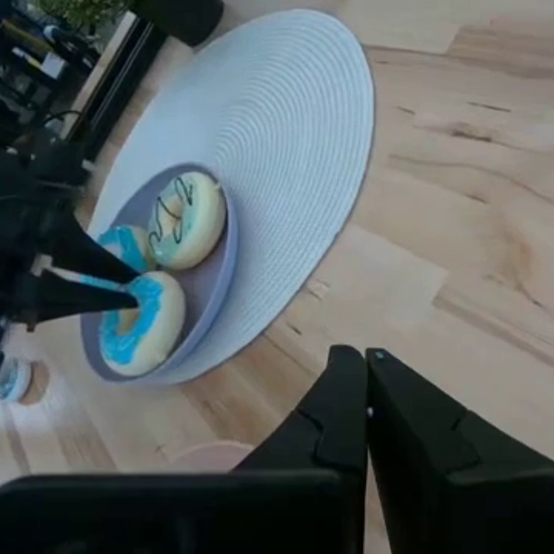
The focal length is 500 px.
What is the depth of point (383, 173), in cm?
33.6
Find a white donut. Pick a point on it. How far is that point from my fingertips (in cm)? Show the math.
Where the fingertips would meet: pixel (363, 366), depth ≈ 10.9 cm
White donut: pixel (188, 206), depth ≈ 39.8 cm
Ahead = object depth − fingertip depth = 39.8 − 10.9 = 28.9 cm
Right of the fingertips ≈ -11.1 cm
Down from the fingertips ≈ -7.8 cm
Straight-line distance = √(ahead² + right² + down²) = √(28.9² + (-11.1)² + (-7.8)²) = 31.9 cm
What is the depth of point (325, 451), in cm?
6.3
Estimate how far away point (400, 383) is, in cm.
8.6
